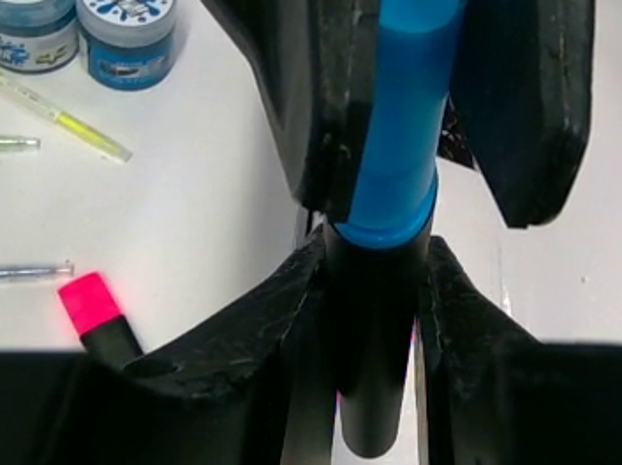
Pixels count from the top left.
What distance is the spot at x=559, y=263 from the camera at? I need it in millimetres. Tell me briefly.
That's 538mm.
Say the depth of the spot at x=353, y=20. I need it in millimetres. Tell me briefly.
Looks like 66mm.
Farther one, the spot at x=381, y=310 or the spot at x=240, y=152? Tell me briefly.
The spot at x=240, y=152, it's more distant.
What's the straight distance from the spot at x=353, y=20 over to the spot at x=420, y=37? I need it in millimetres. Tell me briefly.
The distance is about 11mm.
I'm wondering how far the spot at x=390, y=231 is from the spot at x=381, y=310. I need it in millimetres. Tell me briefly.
Looks like 12mm.
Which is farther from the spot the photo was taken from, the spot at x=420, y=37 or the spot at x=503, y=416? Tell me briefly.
The spot at x=420, y=37, by depth.
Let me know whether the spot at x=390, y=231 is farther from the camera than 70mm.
yes
